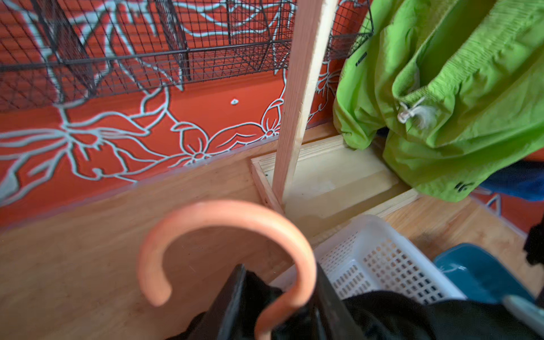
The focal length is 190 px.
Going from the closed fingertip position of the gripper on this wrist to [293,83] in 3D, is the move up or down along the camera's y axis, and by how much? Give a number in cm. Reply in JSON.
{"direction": "up", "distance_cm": 14.9}

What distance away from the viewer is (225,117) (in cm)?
50.2

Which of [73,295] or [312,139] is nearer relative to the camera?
[73,295]

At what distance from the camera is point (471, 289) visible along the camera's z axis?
38.3 cm

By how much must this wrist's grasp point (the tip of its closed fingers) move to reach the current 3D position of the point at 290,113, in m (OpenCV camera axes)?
(0.022, -0.120, 0.179)

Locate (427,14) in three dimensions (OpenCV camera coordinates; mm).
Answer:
(297, -275, 372)

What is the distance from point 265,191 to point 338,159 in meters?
0.271

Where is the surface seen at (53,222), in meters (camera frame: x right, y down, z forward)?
(-0.442, 0.108, 0.379)

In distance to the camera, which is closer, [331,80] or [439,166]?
[439,166]

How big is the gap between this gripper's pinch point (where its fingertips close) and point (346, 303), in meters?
0.112

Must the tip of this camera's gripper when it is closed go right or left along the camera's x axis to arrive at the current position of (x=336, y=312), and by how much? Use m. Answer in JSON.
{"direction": "right", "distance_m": 0.020}

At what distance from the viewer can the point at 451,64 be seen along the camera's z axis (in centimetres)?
33.7

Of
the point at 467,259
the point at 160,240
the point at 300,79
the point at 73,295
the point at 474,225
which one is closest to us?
the point at 160,240

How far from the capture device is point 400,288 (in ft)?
1.053

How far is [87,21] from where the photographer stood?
0.270 meters

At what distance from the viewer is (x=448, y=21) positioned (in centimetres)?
36.0

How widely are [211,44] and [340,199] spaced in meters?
0.437

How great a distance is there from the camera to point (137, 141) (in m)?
0.420

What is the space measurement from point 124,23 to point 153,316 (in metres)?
0.434

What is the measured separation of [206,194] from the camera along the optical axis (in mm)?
458

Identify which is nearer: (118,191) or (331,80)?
(118,191)

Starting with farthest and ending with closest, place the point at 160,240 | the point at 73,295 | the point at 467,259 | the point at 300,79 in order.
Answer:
1. the point at 467,259
2. the point at 73,295
3. the point at 300,79
4. the point at 160,240

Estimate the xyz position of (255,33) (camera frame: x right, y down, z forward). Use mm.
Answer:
(-41, -257, 398)

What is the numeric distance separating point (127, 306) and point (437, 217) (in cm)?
68.8

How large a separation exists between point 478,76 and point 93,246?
756 mm

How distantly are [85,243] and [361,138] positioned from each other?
69.8 cm

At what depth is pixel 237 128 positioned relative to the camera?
21.52 inches
